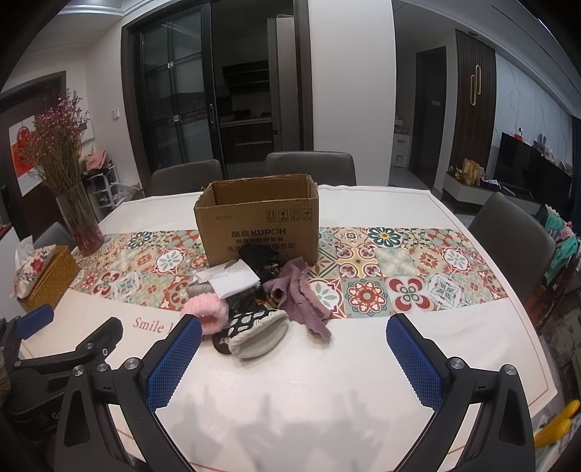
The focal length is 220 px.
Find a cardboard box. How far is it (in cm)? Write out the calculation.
Location: (259, 222)
Edges: (195, 220), (318, 219)
Span in the image = √((318 - 195)² + (220 - 219)²) = 123 px
Physical span ≈ 23.1 cm
Depth = focal length · physical span / span in the image = 220 · 23.1 / 123 = 41.3 cm
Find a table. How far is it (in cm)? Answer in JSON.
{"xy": [363, 362], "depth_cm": 30.1}
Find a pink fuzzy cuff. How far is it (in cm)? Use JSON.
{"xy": [203, 314], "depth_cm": 31.8}
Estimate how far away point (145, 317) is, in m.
0.37
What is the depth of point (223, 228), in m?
0.41
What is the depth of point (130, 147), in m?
1.46
